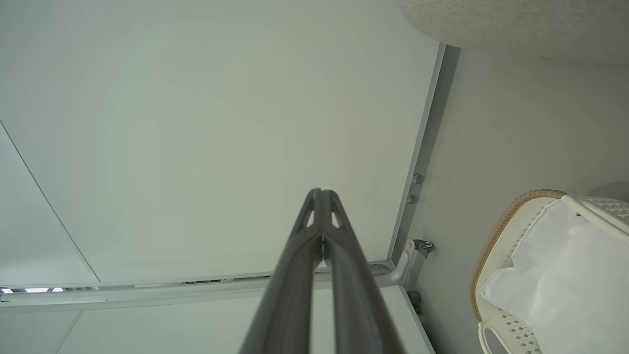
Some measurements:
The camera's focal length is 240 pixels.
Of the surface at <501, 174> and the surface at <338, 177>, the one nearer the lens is the surface at <501, 174>.
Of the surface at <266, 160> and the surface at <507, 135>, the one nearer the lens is the surface at <507, 135>.
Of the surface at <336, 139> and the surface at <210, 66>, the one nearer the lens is the surface at <210, 66>.
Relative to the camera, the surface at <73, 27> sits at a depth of 20.4 inches.
